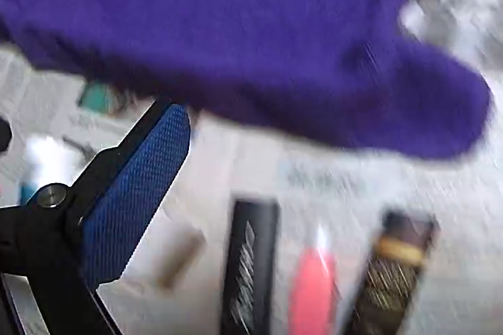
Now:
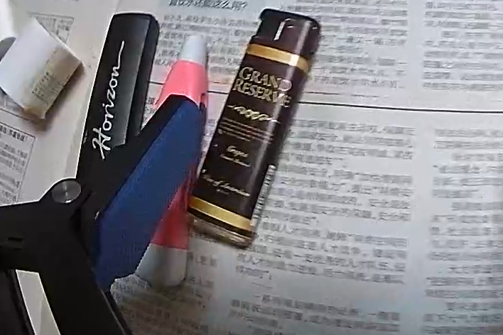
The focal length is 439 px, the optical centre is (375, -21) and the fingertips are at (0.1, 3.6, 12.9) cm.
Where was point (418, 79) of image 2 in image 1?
out of view
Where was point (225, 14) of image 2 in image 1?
[346, 200]
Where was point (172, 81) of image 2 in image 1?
[306, 270]
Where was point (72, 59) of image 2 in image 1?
[191, 230]
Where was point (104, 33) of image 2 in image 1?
[224, 210]
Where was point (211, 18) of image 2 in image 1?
[332, 203]
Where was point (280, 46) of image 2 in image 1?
[406, 243]
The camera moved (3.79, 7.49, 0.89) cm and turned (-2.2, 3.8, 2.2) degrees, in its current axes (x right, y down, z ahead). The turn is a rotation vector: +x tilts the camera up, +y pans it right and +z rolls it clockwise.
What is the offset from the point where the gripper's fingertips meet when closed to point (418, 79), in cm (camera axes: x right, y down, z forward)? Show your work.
Match in image 1: out of view, so can't triangulate
Depth by eye ~ 14.3 cm
Right of the camera = (x - centre x) * depth / focal length = (418 - 375) * 14.3 / 439 = 1.4 cm
Down from the camera = (y - centre y) * depth / focal length = (79 - (-21)) * 14.3 / 439 = 3.3 cm
Offset = (right, down, depth) - fingertips = (1.4, 3.3, 14.3) - (0.1, 3.6, 12.9) = (1.3, -0.3, 1.4) cm
Between the fingers? maybe
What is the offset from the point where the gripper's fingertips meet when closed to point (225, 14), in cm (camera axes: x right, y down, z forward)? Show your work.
Match in image 1: (346, 200)
Lens distortion: too large to triangulate
Depth by eye ~ 16.3 cm
Right of the camera ~ -5.8 cm
Down from the camera ~ 1.4 cm
Offset = (right, down, depth) - fingertips = (-5.8, 1.4, 16.3) - (0.1, 3.6, 12.9) = (-5.9, -2.2, 3.4) cm
Between the fingers? no
